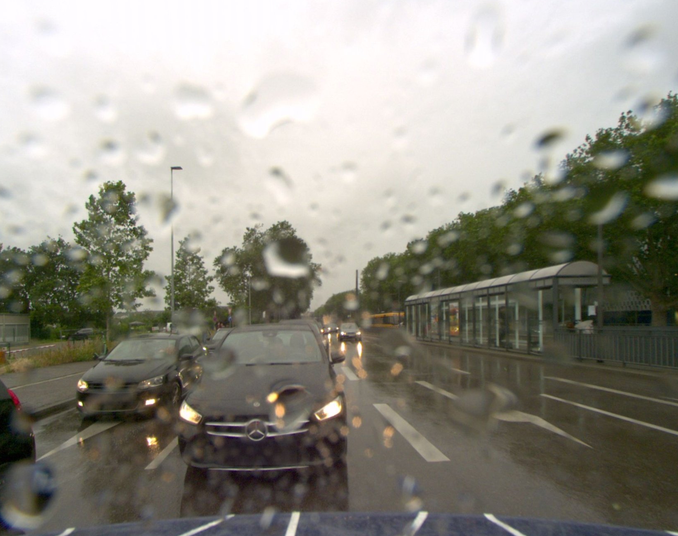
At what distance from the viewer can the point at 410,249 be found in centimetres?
7046

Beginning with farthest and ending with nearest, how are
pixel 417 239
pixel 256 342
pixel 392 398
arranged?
pixel 417 239 → pixel 392 398 → pixel 256 342

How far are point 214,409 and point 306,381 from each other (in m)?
1.19

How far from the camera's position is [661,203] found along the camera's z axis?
104 ft

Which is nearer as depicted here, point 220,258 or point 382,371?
point 382,371

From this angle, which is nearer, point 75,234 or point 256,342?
point 256,342

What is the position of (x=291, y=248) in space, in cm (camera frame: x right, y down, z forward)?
(-826, -309, 6256)

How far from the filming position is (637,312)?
61176mm

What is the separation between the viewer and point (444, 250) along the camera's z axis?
6342 centimetres

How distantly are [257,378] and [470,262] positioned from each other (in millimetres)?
53886

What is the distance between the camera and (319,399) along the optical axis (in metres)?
3.73

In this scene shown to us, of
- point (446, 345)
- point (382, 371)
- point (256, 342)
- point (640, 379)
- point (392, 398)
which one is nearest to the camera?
point (256, 342)

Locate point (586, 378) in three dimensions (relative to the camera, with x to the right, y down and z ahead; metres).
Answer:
(6.19, 2.87, 10.04)

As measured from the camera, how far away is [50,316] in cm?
4863

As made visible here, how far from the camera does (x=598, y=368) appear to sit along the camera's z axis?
35.8ft

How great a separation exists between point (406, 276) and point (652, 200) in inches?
1664

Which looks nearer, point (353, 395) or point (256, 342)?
point (256, 342)

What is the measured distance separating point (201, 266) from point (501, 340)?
76.4 ft

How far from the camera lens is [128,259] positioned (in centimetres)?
1861

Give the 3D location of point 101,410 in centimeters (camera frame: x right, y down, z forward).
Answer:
(-372, 219, 522)

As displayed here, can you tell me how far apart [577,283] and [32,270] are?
68080mm

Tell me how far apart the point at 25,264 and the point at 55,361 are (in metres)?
55.9

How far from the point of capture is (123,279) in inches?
683
